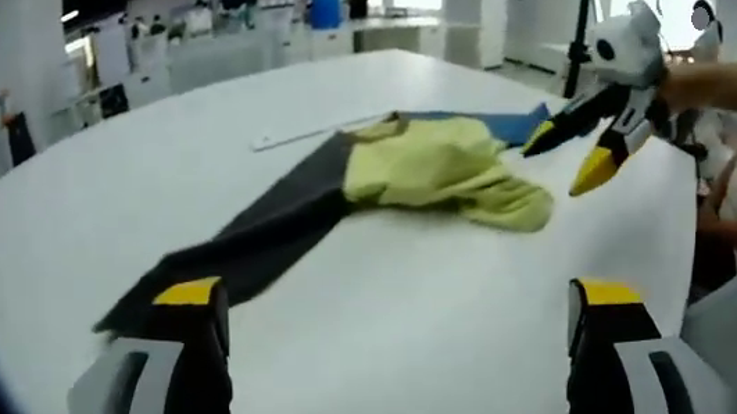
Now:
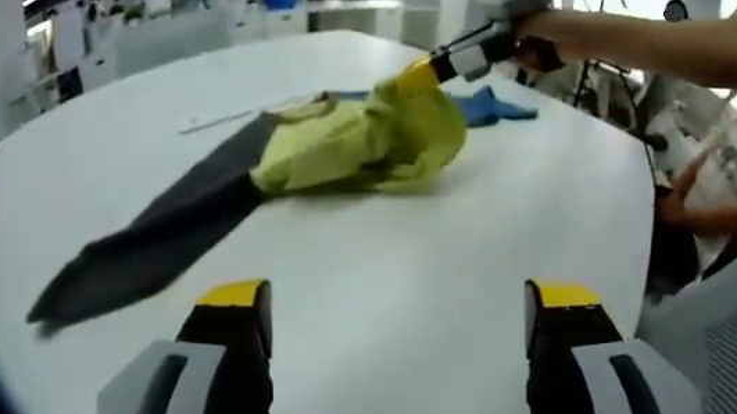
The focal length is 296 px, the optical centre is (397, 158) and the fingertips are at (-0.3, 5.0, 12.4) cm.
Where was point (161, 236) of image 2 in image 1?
[247, 248]
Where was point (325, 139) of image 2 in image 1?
[408, 157]
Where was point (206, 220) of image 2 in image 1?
[292, 233]
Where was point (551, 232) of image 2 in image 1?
[604, 241]
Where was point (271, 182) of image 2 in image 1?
[360, 197]
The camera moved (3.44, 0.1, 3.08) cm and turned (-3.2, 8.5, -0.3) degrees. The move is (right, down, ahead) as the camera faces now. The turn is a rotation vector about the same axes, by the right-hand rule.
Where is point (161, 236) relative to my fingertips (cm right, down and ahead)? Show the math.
Match in image 1: (247, 248)
Lens distortion: too large to triangulate
Depth ~ 19.5 cm
Right of the camera ~ -21.1 cm
Down from the camera ~ 7.1 cm
Offset = (right, down, depth) - fingertips = (-21.1, 7.1, 19.5) - (-0.3, 5.0, 12.4) = (-20.8, 2.1, 7.1) cm
Is that point where the fingertips would close? no
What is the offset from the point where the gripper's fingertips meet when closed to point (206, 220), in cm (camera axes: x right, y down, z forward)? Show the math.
Match in image 1: (292, 233)
Lens distortion: too large to triangulate
Depth ~ 22.6 cm
Right of the camera ~ -17.6 cm
Down from the camera ~ 5.7 cm
Offset = (right, down, depth) - fingertips = (-17.6, 5.7, 22.6) - (-0.3, 5.0, 12.4) = (-17.3, 0.7, 10.2) cm
Is that point where the fingertips would close? no
